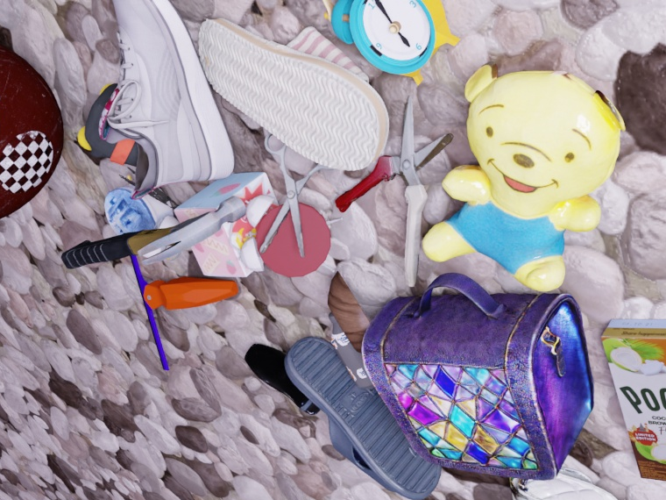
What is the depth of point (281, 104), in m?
0.796
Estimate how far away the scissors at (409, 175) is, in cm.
83.8
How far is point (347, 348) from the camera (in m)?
0.996
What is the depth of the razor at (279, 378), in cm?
114.5
